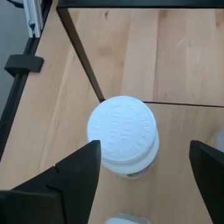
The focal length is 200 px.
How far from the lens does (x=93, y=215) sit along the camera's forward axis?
235 mm

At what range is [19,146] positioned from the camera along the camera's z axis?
0.286 m

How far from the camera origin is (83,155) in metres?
0.087

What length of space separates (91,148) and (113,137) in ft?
0.113

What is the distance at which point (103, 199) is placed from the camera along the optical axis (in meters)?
0.240

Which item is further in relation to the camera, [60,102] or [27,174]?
[60,102]

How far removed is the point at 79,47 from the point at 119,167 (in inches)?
3.62

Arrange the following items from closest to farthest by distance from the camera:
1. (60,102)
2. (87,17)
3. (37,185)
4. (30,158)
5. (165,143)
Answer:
1. (37,185)
2. (165,143)
3. (30,158)
4. (60,102)
5. (87,17)

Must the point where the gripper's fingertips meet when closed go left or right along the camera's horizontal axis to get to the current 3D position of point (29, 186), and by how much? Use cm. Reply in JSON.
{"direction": "left", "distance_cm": 4.4}

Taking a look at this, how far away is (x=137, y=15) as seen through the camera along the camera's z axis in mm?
344

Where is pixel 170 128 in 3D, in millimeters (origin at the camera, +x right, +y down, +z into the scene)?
(76, 22, 256)

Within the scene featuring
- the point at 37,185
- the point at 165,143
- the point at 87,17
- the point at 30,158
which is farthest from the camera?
the point at 87,17

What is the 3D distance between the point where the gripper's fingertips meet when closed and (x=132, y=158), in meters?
0.019

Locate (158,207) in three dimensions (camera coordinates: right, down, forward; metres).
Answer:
(0.054, 0.109, 0.226)

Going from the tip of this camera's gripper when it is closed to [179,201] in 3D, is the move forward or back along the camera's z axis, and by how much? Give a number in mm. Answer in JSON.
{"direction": "forward", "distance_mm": 117}

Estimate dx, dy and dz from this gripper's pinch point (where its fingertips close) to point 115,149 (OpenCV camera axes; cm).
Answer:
(-1.7, 0.4, 1.7)

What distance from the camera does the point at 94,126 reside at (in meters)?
0.132

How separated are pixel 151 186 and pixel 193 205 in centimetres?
5.1

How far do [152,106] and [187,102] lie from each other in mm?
48

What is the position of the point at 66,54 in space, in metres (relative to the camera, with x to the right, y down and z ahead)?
(-0.072, -0.093, 0.334)

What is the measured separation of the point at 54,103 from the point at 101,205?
15.5 cm

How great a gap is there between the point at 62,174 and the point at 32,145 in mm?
234

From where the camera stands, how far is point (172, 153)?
0.245m

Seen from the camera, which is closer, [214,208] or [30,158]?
[214,208]

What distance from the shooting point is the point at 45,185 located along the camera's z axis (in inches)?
2.47

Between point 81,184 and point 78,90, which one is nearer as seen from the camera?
point 81,184

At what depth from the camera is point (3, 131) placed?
0.980 feet
